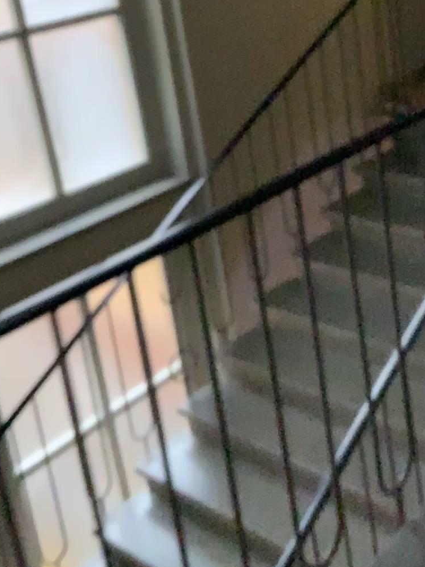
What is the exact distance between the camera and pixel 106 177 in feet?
16.0

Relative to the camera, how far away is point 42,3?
14.5 ft

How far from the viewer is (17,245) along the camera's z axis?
174 inches

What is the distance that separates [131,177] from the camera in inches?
196

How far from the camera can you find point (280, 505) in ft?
13.6

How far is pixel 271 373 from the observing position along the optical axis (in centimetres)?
338

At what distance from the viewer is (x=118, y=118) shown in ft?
16.1

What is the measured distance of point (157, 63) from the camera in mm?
4844

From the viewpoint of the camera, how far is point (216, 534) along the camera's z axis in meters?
4.22
